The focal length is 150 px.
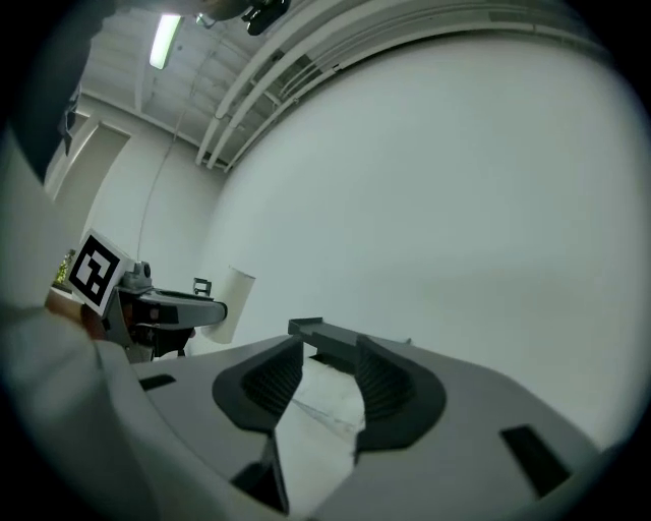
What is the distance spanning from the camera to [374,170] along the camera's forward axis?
325 mm

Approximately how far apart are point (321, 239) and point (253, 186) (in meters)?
0.744

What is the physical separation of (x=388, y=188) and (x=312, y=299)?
29.1 cm

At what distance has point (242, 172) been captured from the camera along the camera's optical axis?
1.207 m

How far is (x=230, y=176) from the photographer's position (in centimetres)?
166.8

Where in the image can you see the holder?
[319, 329]

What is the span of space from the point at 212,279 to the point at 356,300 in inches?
42.12

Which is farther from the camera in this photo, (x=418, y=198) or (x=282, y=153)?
(x=282, y=153)

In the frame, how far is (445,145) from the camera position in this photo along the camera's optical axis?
0.234 meters

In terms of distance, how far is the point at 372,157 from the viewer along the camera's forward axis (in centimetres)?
33.9

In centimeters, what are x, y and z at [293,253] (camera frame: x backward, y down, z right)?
(-41.7, -1.7, -9.7)

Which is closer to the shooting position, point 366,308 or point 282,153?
point 366,308

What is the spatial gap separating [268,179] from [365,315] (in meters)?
0.785

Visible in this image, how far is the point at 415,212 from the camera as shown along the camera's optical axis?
0.820 feet

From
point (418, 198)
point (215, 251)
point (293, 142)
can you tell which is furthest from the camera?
point (215, 251)

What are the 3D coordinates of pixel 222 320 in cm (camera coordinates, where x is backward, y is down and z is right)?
(-17.1, 7.9, -14.0)

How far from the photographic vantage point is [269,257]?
0.491 meters

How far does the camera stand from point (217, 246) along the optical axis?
3.323 ft
